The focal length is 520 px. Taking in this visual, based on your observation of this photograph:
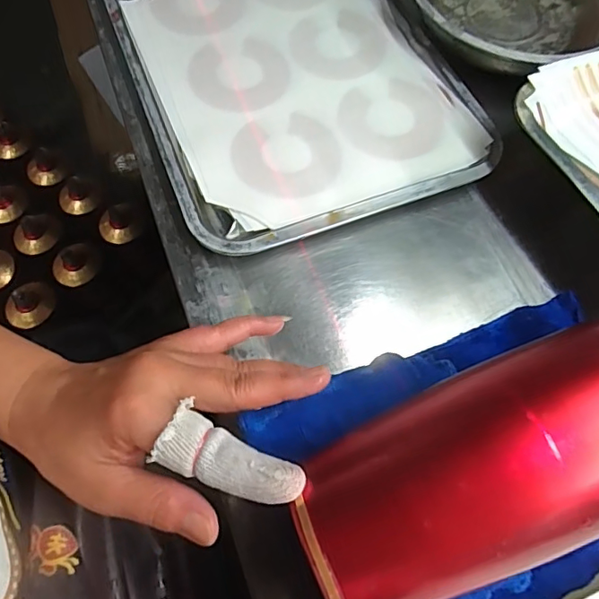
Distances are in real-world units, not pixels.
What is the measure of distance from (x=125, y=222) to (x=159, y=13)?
454mm

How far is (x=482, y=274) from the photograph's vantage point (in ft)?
1.286

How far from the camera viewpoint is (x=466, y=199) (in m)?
0.413

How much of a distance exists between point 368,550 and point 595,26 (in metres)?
0.478

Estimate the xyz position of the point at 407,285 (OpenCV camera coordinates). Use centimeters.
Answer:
(7.7, -1.1, 38.2)

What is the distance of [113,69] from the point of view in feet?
1.402

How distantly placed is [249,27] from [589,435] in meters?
0.415

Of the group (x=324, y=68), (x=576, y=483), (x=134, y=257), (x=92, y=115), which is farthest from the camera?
(x=92, y=115)

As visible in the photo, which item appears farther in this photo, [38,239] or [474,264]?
[38,239]

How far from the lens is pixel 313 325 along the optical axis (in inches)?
14.32

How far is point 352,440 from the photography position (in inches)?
10.02

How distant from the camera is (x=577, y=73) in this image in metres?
0.384

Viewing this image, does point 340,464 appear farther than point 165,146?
No

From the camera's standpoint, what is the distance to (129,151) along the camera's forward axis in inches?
43.48

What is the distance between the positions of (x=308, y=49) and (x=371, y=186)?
0.524ft

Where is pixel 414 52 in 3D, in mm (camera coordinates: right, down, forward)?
(103, -222, 459)

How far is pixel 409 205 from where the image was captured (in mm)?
401

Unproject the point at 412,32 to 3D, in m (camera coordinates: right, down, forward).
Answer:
(0.103, -0.242, 0.463)

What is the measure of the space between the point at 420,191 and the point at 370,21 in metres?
0.195

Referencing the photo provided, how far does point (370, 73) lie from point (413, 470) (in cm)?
34.5

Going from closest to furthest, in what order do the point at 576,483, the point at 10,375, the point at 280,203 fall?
the point at 576,483 < the point at 10,375 < the point at 280,203

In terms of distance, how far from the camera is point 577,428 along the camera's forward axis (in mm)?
234
